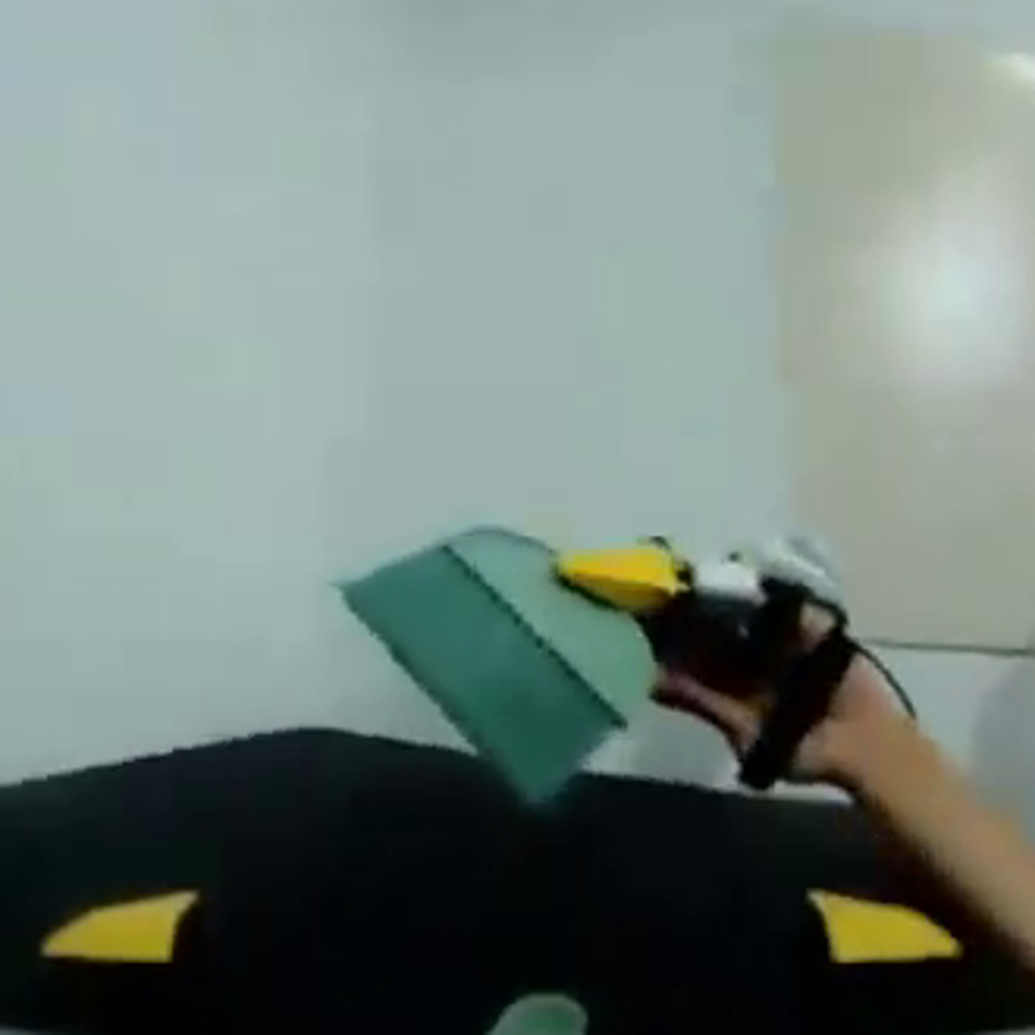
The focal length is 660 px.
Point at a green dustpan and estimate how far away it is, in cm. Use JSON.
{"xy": [531, 666], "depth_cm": 26.1}
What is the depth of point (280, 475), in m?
0.681
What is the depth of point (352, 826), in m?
0.429
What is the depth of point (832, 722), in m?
0.316
